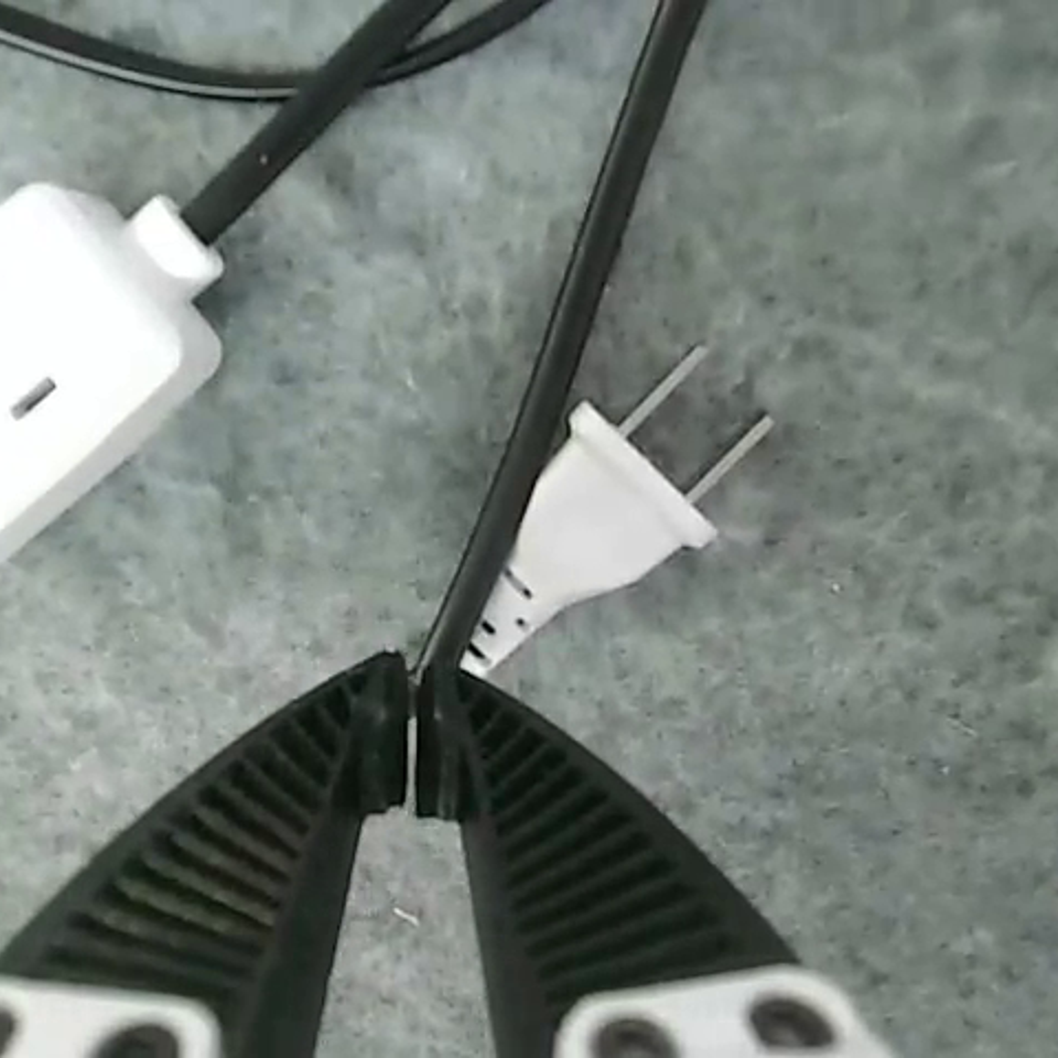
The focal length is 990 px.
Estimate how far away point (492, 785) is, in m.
0.105
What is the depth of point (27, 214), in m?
0.118
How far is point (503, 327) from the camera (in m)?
0.135
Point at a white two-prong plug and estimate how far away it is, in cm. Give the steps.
Pixel: (613, 519)
Endpoints: (536, 485), (674, 554)
Size in the image = √((674 - 536)² + (554 - 485)²) = 154 px
Actual size ≈ 2.0 cm
Depth = focal length · actual size / size in the image = 990 · 2.0 / 154 = 12.9 cm
